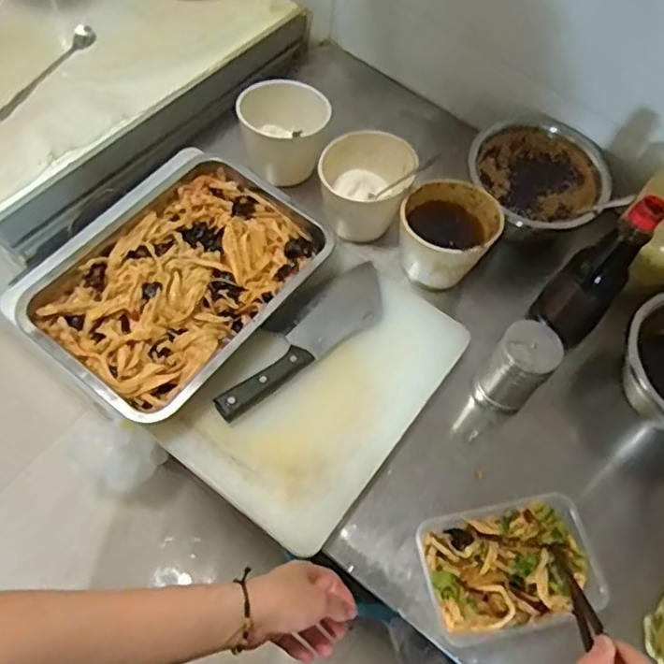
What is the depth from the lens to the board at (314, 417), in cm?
68.1
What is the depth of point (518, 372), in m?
0.66
